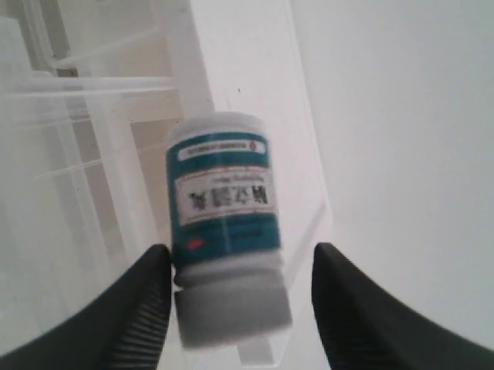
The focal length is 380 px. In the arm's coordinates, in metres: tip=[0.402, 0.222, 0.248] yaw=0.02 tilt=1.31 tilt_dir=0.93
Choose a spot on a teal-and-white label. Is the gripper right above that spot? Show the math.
Teal-and-white label: pixel (223, 192)
Spot straight below the gripper: (244, 270)
Offset right in the image ≈ -0.021 m
Offset up in the image ≈ 0.017 m
Image right, in the arm's axes = (cos(yaw), sin(yaw)) = (cos(0.02), sin(0.02)) = (1.000, 0.020)
Image up, in the arm's axes = (-sin(yaw), cos(yaw)) = (-0.020, 1.000)
Move = offset right * image right + offset up * image up = -0.021 * (1.000, 0.020) + 0.017 * (-0.020, 1.000) = (-0.021, 0.017) m
Target = tip + move = (0.402, 0.222) + (-0.021, 0.017) = (0.381, 0.239) m
Length of the move = sqrt((-0.021)^2 + 0.017^2) = 0.027 m
Lined up (within 0.02 m)? 0.027 >= 0.02, so no
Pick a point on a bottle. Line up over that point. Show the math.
Bottle: pixel (225, 236)
Spot straight below the gripper: (244, 270)
Offset right in the image ≈ -0.017 m
Offset up in the image ≈ 0.006 m
Image right, in the arm's axes = (cos(yaw), sin(yaw)) = (cos(0.02), sin(0.02)) = (1.000, 0.020)
Image up, in the arm's axes = (-sin(yaw), cos(yaw)) = (-0.020, 1.000)
Move = offset right * image right + offset up * image up = -0.017 * (1.000, 0.020) + 0.006 * (-0.020, 1.000) = (-0.017, 0.006) m
Target = tip + move = (0.402, 0.222) + (-0.017, 0.006) = (0.385, 0.228) m
Length of the move = sqrt((-0.017)^2 + 0.006^2) = 0.018 m
Lined up before moving (within 0.02 m)? 0.018 < 0.02, so yes
